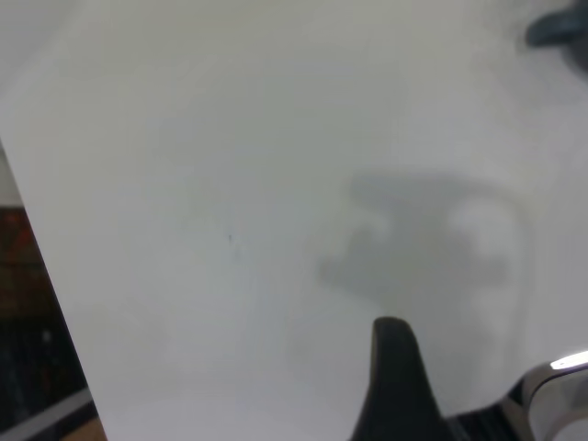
- measured depth of pixel (43, 162): 622 mm
- camera-to-pixel (362, 146) distance: 532 mm
- pixel (227, 16) depth: 555 mm
- distance pixel (43, 162) to pixel (169, 279): 193 mm
- viewer distance to pixel (234, 368): 585 mm
- distance from camera to pixel (250, 49): 552 mm
- pixel (24, 141) camera range: 626 mm
